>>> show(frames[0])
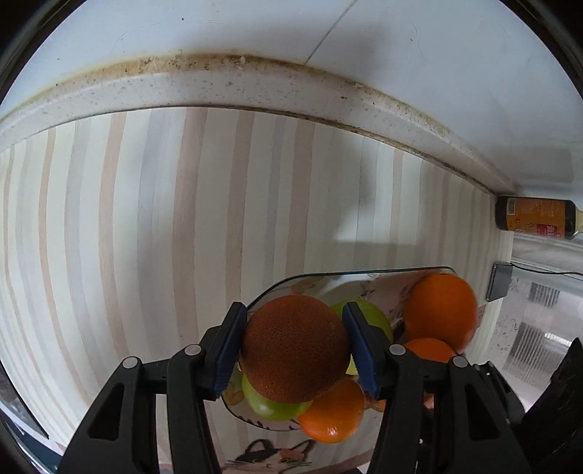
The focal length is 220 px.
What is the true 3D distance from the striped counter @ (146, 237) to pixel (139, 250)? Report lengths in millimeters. It comes to 11 millimeters.
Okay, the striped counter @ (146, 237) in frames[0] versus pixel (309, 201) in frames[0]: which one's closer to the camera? Going with the striped counter @ (146, 237) in frames[0].
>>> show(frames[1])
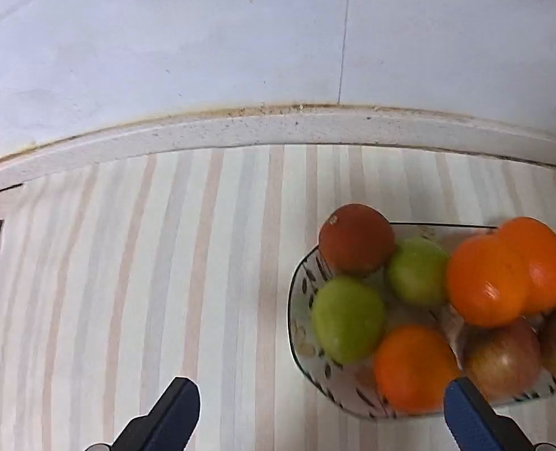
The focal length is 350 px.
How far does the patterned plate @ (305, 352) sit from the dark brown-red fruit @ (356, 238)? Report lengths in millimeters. Somewhere around 91 millimeters.
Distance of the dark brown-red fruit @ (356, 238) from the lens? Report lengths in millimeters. Around 236 millimeters.
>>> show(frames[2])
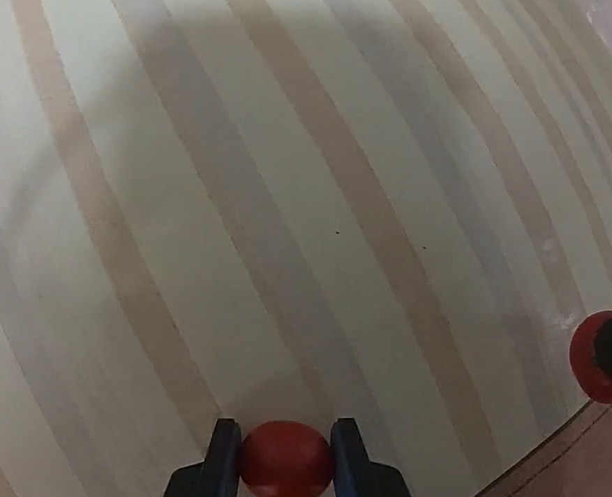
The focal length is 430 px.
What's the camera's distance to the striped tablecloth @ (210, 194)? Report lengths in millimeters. 131 millimeters or so.
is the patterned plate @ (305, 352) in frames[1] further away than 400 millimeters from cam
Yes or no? No
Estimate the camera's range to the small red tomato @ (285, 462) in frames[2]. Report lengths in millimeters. The depth is 101 millimeters.
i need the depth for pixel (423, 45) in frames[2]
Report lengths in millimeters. Approximately 157 millimeters.
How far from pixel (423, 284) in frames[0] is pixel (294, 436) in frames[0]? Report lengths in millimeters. Somewhere around 229 millimeters.
